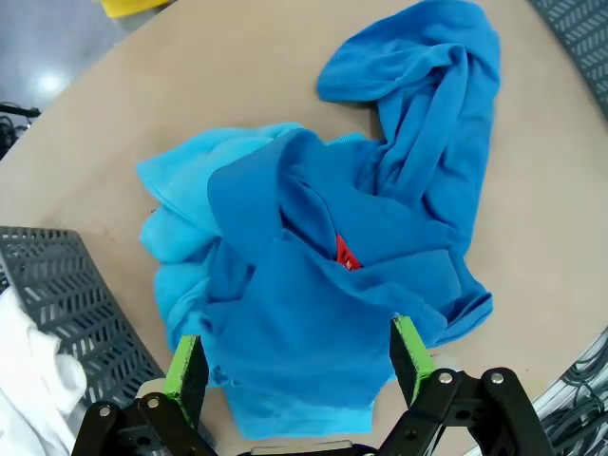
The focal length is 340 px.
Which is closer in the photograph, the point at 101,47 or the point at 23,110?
the point at 23,110

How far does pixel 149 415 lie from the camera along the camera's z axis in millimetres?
84

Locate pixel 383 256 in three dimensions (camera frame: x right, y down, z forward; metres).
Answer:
(0.055, 0.018, 0.232)

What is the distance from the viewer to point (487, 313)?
0.734ft

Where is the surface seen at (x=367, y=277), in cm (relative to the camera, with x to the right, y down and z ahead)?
(3.9, 2.9, 20.9)

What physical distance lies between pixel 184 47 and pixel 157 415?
0.32 m

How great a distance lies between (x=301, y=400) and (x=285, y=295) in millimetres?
100

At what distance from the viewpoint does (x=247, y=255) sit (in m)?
0.20

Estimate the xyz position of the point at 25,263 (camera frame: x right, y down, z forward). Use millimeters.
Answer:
(-211, 25, 198)

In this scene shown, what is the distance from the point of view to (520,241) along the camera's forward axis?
0.974ft

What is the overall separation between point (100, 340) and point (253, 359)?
0.476 ft

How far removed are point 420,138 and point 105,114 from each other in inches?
11.73

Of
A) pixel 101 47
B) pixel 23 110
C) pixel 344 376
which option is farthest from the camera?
pixel 101 47

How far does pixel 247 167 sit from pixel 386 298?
11.0cm

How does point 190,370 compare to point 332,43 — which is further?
point 332,43

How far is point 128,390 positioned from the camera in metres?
0.24

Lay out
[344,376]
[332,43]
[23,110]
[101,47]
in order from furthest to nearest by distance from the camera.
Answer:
[101,47] > [23,110] > [332,43] > [344,376]

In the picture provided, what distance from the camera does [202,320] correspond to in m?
0.23

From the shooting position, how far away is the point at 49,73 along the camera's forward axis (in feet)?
3.79

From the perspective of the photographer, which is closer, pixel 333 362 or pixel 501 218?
pixel 333 362

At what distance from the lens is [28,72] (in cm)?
115.7

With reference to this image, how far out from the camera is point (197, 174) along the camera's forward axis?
0.24 metres

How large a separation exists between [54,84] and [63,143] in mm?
1351
